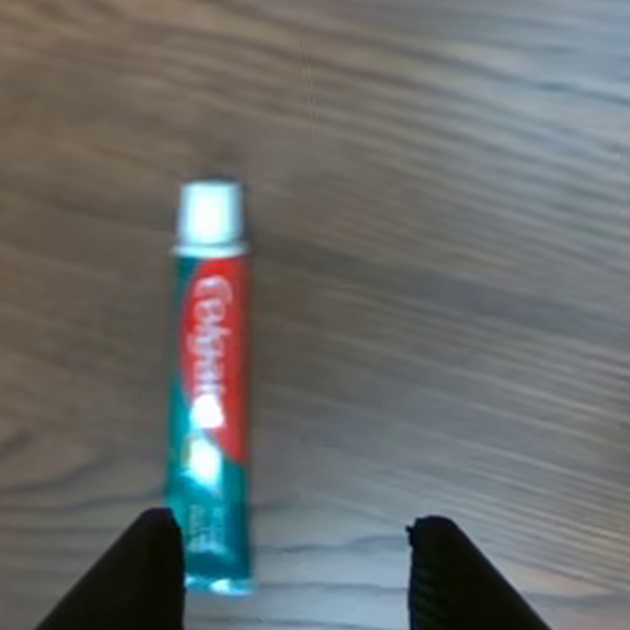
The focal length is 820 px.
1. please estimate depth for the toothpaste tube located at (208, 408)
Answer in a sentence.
I'd estimate 10.5 inches.
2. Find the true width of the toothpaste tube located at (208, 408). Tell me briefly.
Something like 1.0 inches.
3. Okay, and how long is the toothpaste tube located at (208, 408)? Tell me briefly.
Probably 5.6 inches.
